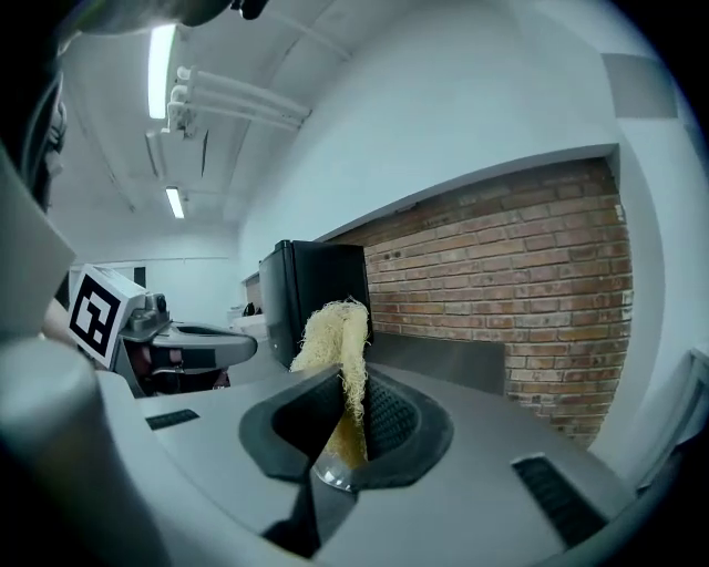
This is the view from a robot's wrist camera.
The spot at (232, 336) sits 15.5 centimeters from the camera.
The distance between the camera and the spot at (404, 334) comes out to 87.0 centimeters.
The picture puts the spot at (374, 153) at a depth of 76.3 centimeters.
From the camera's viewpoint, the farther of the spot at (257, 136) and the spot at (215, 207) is the spot at (215, 207).
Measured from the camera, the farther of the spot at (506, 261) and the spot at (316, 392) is the spot at (506, 261).
